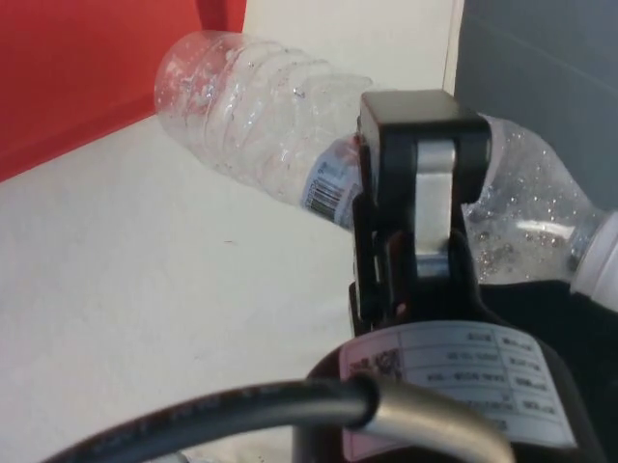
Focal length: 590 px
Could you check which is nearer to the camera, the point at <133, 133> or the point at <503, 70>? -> the point at <133, 133>
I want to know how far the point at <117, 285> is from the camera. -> around 52.6 centimeters
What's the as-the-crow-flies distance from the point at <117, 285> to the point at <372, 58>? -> around 30.7 centimeters
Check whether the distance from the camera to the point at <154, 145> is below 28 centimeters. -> no
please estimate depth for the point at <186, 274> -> around 57.0 centimeters
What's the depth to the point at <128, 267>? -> around 52.2 centimeters
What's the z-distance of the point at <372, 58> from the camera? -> around 53.6 centimeters
